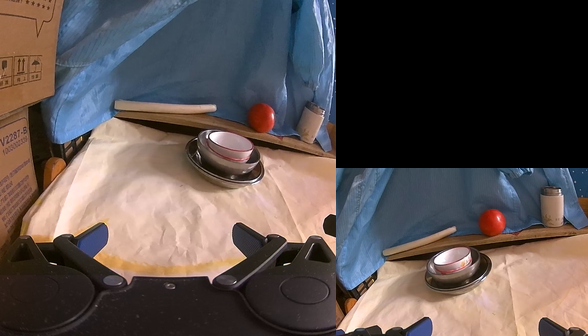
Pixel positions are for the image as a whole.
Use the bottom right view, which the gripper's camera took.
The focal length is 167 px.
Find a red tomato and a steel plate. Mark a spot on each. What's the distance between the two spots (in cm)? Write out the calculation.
Red tomato: pixel (492, 222), depth ≈ 38.8 cm
Steel plate: pixel (483, 271), depth ≈ 35.3 cm
Difference across the image ≈ 12.0 cm
Depth difference = 38.8 − 35.3 = 3.5 cm
Distance = √(difference across the image² + depth difference²) = √(12.0² + 3.5²) = 12.5 cm
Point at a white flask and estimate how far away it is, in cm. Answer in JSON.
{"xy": [552, 207], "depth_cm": 37.8}
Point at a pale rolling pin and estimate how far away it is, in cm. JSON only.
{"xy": [421, 243], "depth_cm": 43.3}
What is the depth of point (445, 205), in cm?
42.5
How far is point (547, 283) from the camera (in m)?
0.335
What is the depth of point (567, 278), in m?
0.334
